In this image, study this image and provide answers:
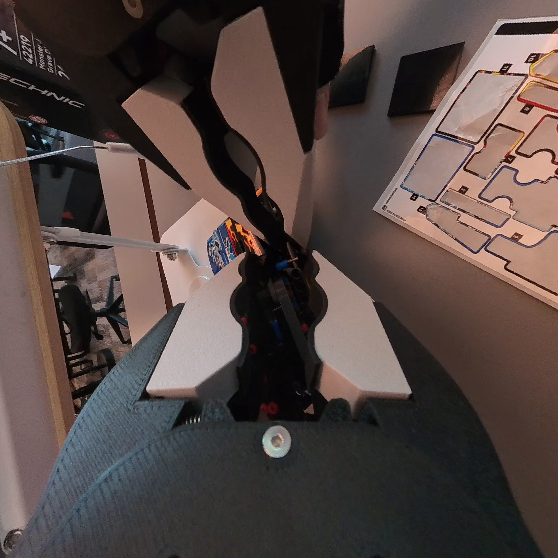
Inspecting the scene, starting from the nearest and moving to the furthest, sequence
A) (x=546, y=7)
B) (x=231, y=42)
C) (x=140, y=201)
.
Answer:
(x=231, y=42)
(x=546, y=7)
(x=140, y=201)

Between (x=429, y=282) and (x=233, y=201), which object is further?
(x=429, y=282)

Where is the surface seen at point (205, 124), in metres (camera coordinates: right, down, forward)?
(-0.030, -0.062, 0.094)

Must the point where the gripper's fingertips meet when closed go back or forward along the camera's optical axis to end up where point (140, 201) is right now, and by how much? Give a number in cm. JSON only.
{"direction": "forward", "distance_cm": 21.9}

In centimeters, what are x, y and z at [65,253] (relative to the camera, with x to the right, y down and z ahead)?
(-296.3, -34.9, 325.4)

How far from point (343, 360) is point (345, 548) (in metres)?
0.039

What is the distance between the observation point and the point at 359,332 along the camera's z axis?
0.262 ft

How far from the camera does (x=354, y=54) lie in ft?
0.527

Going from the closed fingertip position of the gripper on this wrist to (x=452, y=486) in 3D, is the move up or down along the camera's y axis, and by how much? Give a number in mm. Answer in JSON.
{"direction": "down", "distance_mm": 54}

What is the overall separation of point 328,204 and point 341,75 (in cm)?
8.8

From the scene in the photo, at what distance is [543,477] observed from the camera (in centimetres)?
13.0

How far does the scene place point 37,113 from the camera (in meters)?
0.203

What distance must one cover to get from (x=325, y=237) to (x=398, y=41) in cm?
12.8

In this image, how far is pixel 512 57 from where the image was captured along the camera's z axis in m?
0.119

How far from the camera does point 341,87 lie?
168 millimetres

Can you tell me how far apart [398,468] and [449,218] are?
14.5 cm

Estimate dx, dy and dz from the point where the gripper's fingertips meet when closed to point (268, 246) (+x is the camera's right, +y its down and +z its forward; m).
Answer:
(-0.007, -0.006, 0.001)

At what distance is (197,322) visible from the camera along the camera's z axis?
8.4cm

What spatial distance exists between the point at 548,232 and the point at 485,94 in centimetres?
8.0

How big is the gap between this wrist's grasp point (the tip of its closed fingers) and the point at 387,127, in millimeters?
112

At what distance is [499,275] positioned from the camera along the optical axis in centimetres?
13.1

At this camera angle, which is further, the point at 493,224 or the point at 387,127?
the point at 387,127

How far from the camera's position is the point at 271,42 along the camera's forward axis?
0.221 ft

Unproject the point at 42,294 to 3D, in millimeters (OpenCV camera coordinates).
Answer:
(-145, 10, 144)

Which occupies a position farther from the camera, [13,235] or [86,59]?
[13,235]

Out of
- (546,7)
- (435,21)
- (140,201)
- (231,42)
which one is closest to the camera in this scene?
(231,42)

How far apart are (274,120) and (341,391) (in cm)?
9.2
